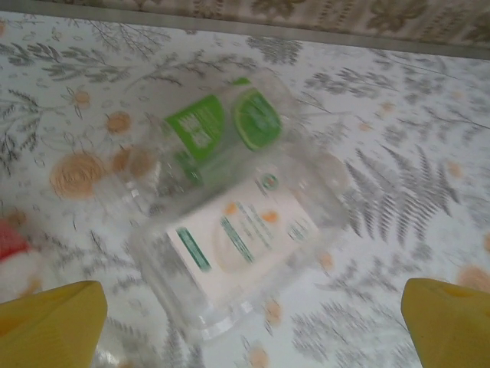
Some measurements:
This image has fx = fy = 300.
Are the gripper and the white label at (241, 234) aligned to within 2 centimetres? Write 1 for yes and 0 for no. Answer: 0
Does the hand have to go higher or lower in its camera image to point at the green label at (215, 126)? Answer: up
Still short of the green label at (215, 126) after the jaws advance 7.2 centimetres straight ahead? Write 1 for yes and 0 for no. Answer: 1
Ignoring left-right and up-down, how far ahead of the fingers along the gripper's axis is the white label at (241, 234), in centimeters? Leave out the unit. Answer: 9.3
Please report the left/right offset of the green label at (215, 126) from the gripper. I need it in centimeters. Answer: left: 2.5
